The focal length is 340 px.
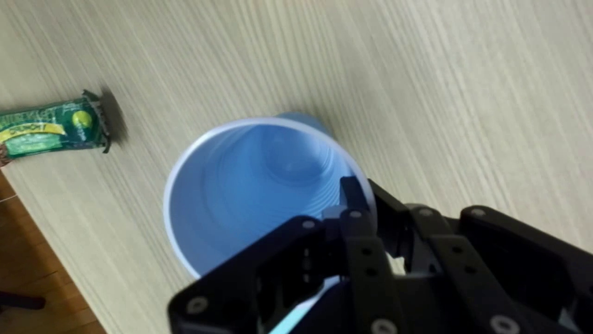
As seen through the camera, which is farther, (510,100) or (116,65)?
(116,65)

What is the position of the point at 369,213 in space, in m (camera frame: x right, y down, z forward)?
(0.027, 0.018, 0.131)

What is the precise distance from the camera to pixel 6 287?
1.262 m

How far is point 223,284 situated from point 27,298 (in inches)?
61.73

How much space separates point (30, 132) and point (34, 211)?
9.5cm

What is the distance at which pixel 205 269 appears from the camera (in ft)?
0.553

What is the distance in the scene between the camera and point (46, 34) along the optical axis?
290 millimetres

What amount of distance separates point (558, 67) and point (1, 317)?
1804 millimetres

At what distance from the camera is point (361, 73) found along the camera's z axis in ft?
0.867

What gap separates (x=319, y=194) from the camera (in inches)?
9.92

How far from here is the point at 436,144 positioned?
269 millimetres

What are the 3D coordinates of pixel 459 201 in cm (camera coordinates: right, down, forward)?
(13.1, 2.7, 27.6)

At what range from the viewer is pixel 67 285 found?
1.224 metres

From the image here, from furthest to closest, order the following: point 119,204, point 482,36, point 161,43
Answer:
point 119,204
point 161,43
point 482,36

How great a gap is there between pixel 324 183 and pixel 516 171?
5.96 inches

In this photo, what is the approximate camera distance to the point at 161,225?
316 millimetres

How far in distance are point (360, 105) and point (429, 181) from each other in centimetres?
8.3

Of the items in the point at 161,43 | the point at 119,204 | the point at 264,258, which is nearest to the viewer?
the point at 264,258

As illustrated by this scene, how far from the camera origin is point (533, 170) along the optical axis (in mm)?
264

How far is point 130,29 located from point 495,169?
314 millimetres

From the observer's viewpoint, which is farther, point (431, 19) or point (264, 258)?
point (431, 19)

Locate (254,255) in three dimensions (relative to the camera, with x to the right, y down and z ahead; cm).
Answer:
(-1.4, 2.7, 10.5)

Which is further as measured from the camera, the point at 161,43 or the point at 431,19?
the point at 161,43
